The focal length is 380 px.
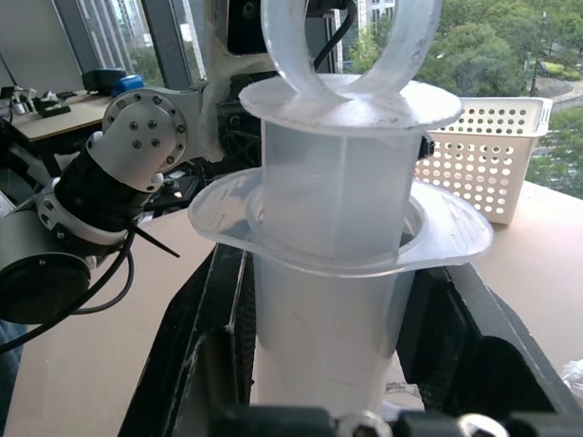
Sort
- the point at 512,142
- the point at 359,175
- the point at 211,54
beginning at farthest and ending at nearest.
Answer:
the point at 512,142 > the point at 211,54 > the point at 359,175

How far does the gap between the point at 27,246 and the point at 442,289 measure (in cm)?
27.1

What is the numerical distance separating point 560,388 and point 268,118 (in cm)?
6.1

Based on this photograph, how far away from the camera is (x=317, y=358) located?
80 millimetres

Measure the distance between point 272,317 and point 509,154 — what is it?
0.458 metres

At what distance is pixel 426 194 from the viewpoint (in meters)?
0.086

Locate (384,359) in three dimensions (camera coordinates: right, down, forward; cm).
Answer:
(2.1, 3.2, 8.4)

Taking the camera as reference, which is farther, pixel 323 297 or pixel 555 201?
pixel 555 201

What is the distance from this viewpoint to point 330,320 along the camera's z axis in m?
0.071

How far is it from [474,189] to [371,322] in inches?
18.68

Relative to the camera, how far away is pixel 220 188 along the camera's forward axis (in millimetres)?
81

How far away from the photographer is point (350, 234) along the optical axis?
6.4 cm

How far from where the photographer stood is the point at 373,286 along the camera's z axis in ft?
0.223

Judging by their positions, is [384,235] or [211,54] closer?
[384,235]

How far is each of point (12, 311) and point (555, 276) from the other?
1.541 ft

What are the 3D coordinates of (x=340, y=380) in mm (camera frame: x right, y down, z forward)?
(11, 36, 85)

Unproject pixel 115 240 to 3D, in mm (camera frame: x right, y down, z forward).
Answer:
(-132, 16, 276)

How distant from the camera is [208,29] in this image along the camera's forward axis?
0.620ft

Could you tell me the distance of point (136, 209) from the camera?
0.277 metres

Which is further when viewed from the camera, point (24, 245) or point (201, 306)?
point (24, 245)

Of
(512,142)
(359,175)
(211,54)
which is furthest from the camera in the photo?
(512,142)

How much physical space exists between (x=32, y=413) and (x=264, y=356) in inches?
15.24

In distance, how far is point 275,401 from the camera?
95 millimetres
